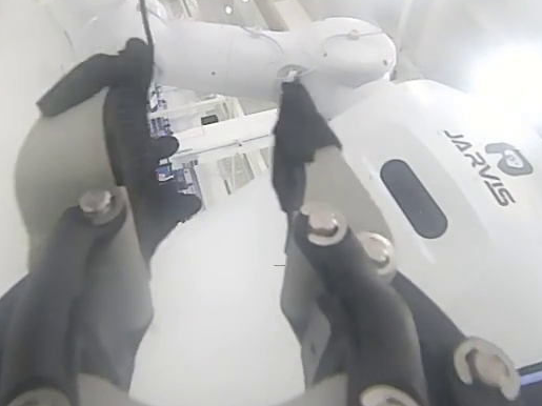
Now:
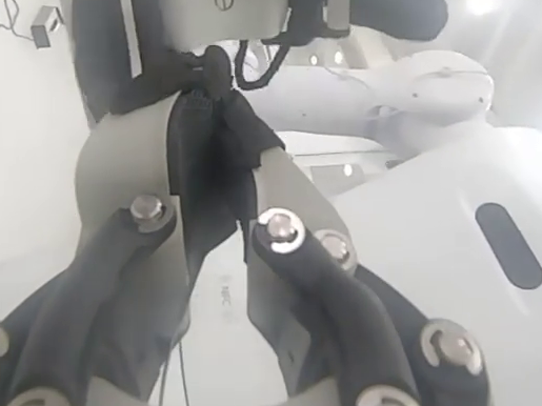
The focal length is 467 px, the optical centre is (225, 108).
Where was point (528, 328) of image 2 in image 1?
[440, 276]
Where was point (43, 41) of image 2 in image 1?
out of view
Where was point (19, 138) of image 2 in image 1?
out of view
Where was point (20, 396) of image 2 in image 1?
on the gripper
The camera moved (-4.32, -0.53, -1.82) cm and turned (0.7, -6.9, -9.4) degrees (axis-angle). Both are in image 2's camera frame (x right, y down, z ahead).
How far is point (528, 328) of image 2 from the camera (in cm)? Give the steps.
Same point in image 1: (440, 276)
Lens distortion: small
With the camera's turn undone = (440, 276) rotated by (-0.7, 6.9, 9.4) degrees = (480, 333)
Shift in x = 480 - 528 = -48 px
Pixels from centre = 480 - 225 = 255 px
Depth = (focal length * move right - pixels from centre * move ahead) / shift = (467 * (-4.32) - 255 * (-1.82)) / (-48) = (-2017.44 - (-464.1)) / (-48) = -1553.34 / (-48) = 32.4 cm
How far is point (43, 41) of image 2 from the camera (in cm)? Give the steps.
Same point in image 1: out of view, so can't triangulate
Estimated depth: about 251.6 cm
